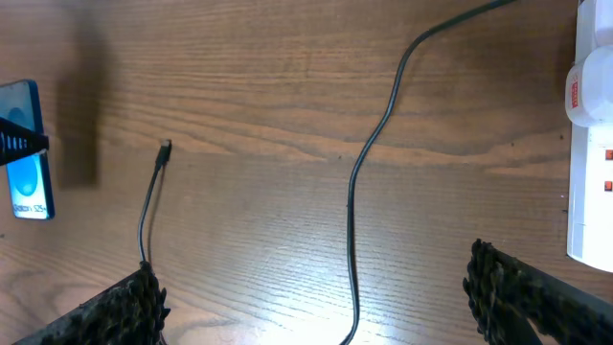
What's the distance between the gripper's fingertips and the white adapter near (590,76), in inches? 9.1 in
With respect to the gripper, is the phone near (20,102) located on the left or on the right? left
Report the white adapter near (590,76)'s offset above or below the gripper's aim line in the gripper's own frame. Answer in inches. up: 1.7 in
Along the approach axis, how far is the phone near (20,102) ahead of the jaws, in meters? 0.263 m
